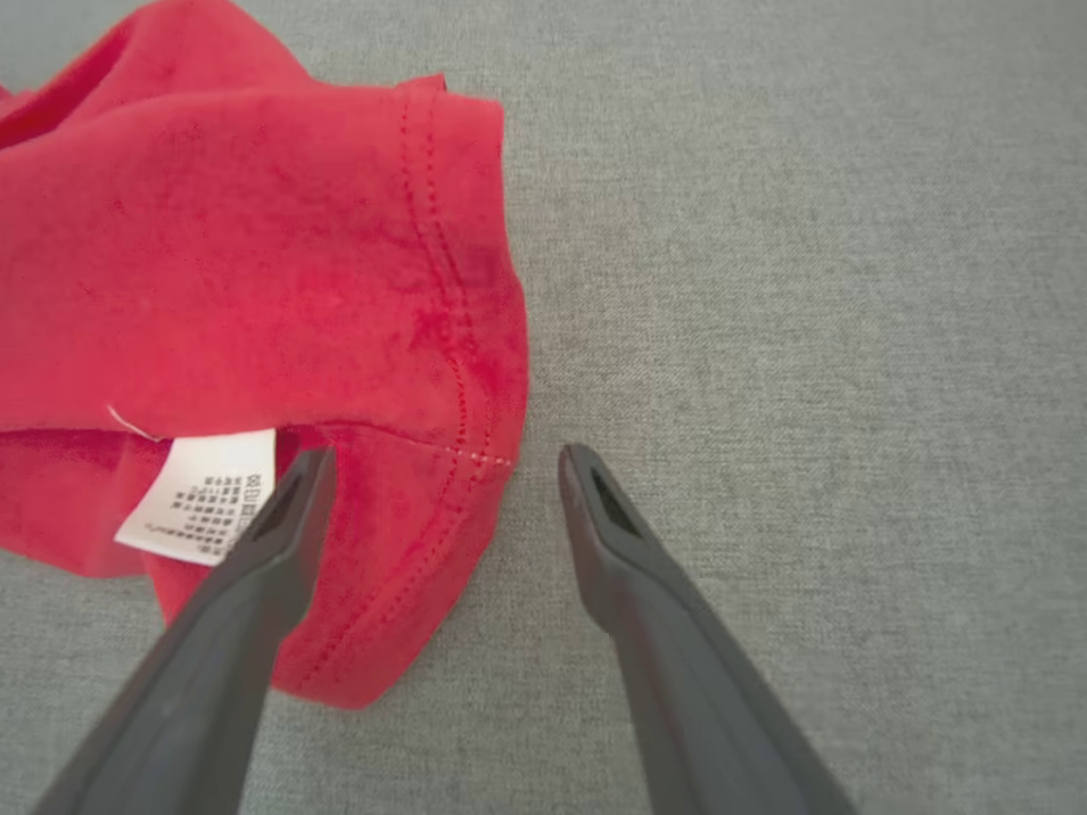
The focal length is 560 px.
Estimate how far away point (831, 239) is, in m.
0.151
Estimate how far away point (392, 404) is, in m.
0.120
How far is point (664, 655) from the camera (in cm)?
6.9
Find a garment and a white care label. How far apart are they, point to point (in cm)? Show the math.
Garment: pixel (176, 244), depth ≈ 11.8 cm
White care label: pixel (213, 486), depth ≈ 12.2 cm
Offset across the image ≈ 5.2 cm
Depth offset = 12.2 − 11.8 = 0.4 cm
Total distance = √(offset across the image² + depth offset²) = √(5.2² + 0.4²) = 5.2 cm
